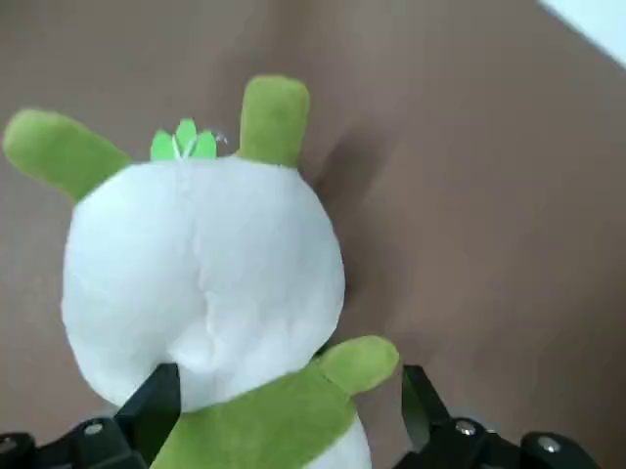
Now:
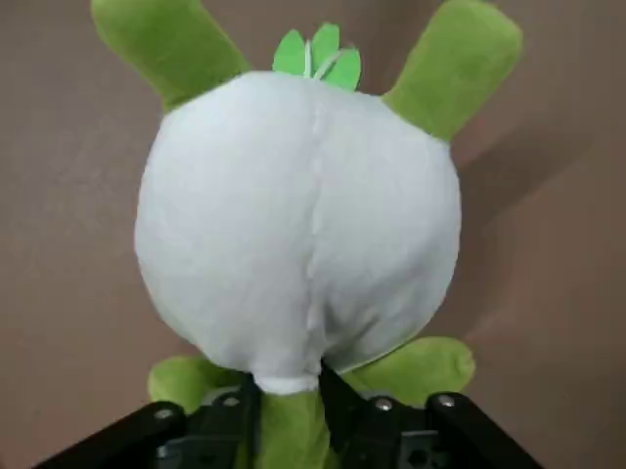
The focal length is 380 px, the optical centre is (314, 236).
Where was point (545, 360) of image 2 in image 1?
[458, 353]
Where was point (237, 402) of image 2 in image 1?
on the gripper
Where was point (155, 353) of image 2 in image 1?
hidden
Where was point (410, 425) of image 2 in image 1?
on the gripper
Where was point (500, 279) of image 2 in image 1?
[408, 296]
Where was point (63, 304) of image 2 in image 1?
[30, 409]
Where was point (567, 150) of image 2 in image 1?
[436, 180]
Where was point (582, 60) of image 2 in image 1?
[430, 107]
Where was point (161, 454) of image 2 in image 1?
on the gripper
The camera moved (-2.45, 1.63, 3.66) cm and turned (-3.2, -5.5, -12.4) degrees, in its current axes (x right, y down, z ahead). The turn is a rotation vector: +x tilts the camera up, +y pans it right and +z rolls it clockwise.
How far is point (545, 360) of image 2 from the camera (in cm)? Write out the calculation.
Same point in image 1: (458, 353)
Lens distortion: small
With the camera's turn undone = (458, 353) rotated by (3.2, 5.5, 12.4) degrees = (471, 367)
Disparity in x = 471 - 545 = -74 px
Pixels from centre = 471 - 314 = 157 px
Depth = (focal length · move right - pixels from centre · move ahead) / disparity = (380 · (-2.45) - 157 · 3.66) / (-74) = (-931 - 574.62) / (-74) = -1505.62 / (-74) = 20.3 cm
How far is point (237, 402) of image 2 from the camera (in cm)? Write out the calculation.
Same point in image 1: it moves with the camera, so can't triangulate
Depth ≈ 11.0 cm
